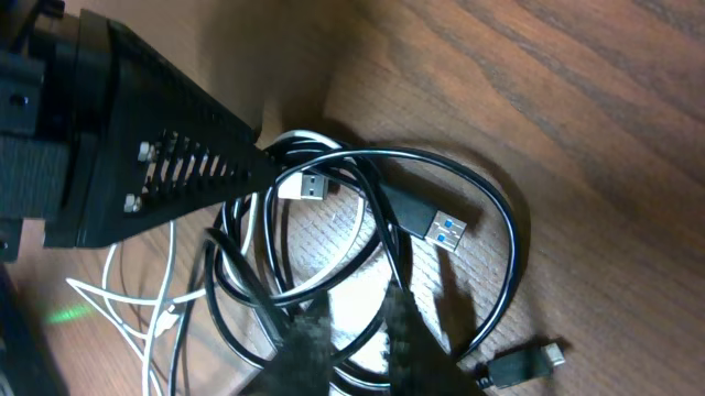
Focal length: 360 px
(1) The small black plug at (523,361) stays where it is. Does the blue-tipped USB plug at (435,224) need to move up or down in the image to get there?
Solution: Down
(2) Toward which side of the photo does the blue-tipped USB plug at (435,224) have to be moved to sit in line with the gripper?
Solution: Left
(3) is the robot hand on the right or left of the small black plug at (523,361) in this shot?
Solution: Left
(4) Suppose the gripper extends 1 centimetre forward. Do the fingertips end up beyond the point level with the small black plug at (523,361)? (yes/no)
Solution: No
